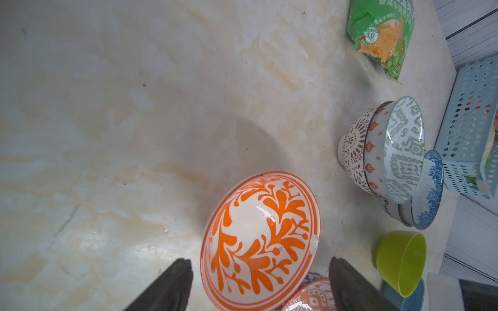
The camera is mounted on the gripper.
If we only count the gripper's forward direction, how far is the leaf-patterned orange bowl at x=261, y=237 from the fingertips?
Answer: 7.2 cm
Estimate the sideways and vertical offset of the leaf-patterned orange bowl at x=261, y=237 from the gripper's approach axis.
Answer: Right: 0.9 cm, then down: 6.5 cm
